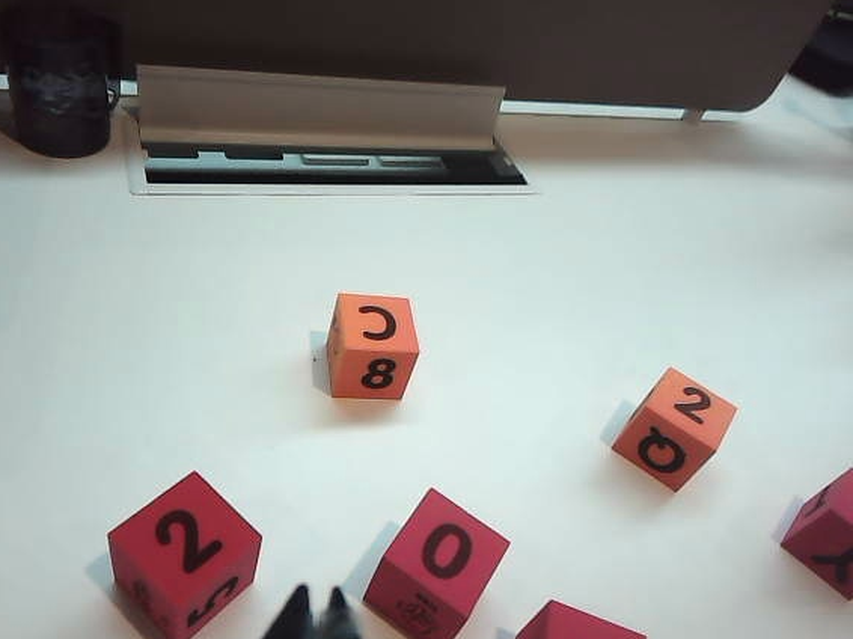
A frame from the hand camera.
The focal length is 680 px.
Query: Which has more distance from the camera: the red block @ 184,552 or the orange block @ 372,341?
Result: orange block
Query: Estimate the red block @ 184,552's real width, not how big it looks in the image. Answer in centimeters.
Result: 6.3
